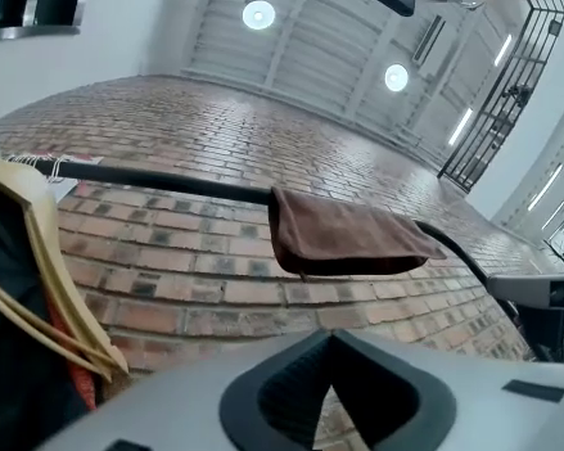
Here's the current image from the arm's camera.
Q: Camera-wise, the spot at (228, 310) or the spot at (450, 64), which is closer? Tell me briefly.
A: Going with the spot at (228, 310).
Q: How far are the spot at (325, 306) and the spot at (228, 310) from each other? In metres, please. Tell me briefly.
A: About 0.20 meters, straight-line.
Q: how far apart the spot at (400, 156) and the spot at (401, 88)
In metres, please. Tell me briefly.
A: Straight line: 1.43 meters.
Q: How far does the camera sit from the spot at (400, 156)? In metres, please. Answer in a sentence.
A: The camera is 3.06 meters from the spot at (400, 156).
